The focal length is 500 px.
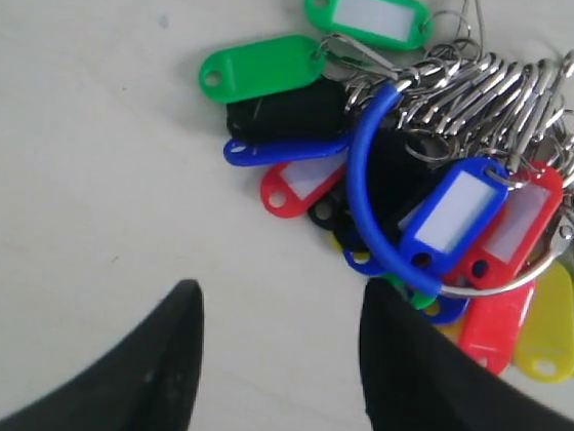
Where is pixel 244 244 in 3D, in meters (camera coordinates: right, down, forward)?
(-0.017, 0.011, 0.198)

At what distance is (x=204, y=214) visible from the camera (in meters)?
0.20

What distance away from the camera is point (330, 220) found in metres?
0.19

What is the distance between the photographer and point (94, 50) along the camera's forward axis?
0.19 metres

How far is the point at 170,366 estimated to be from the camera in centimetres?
8.7

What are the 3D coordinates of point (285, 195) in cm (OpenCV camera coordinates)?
(-0.1, -0.8, 19.2)

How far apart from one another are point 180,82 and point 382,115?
0.08 metres

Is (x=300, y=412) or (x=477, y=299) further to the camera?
(x=300, y=412)

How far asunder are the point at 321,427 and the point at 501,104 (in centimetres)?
14.0

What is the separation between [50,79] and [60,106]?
0.01 meters

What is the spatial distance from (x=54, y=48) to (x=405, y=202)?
0.14 m

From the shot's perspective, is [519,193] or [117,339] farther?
[117,339]

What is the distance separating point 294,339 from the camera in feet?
0.66

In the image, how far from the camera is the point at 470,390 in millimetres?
75

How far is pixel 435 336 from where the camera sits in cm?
9.3

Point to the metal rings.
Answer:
(493, 86)

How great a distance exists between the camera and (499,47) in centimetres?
18.7
